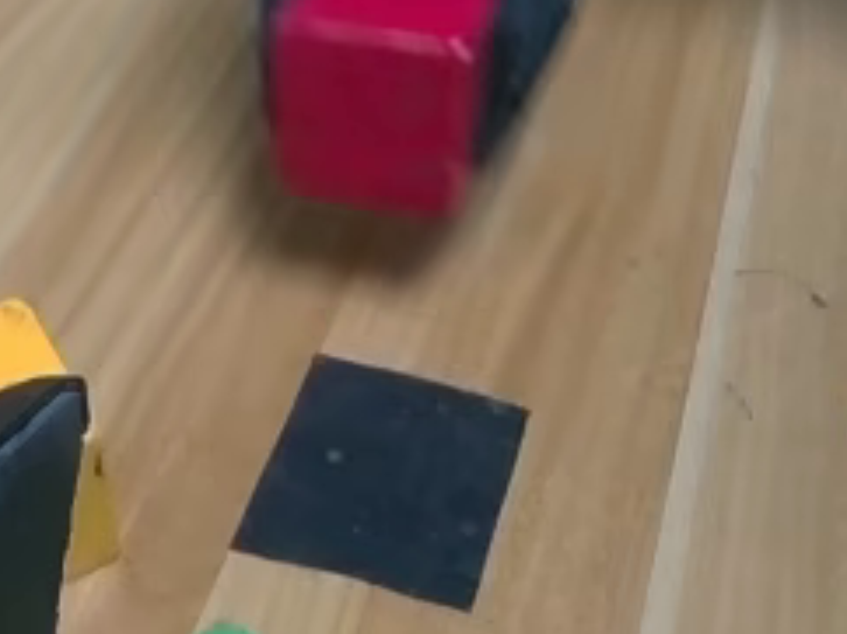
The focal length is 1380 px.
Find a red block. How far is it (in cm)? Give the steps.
Position in the image: (376, 33)
Endpoints: (270, 66), (481, 94)
Size in pixels = √((481 − 270)² + (94 − 66)²) = 213 px
Physical size ≈ 4.6 cm
Depth = focal length × physical size ÷ size in pixels = 1380 × 4.6 ÷ 213 = 29.8 cm
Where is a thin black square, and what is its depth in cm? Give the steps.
Position in the image: (386, 478)
Endpoints: (274, 449), (497, 509)
Size in pixels = √((497 − 274)² + (509 − 449)²) = 231 px
Physical size ≈ 4.8 cm
Depth = focal length × physical size ÷ size in pixels = 1380 × 4.8 ÷ 231 = 28.7 cm
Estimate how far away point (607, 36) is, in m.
0.399
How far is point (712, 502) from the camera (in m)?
0.285
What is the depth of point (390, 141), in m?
0.293
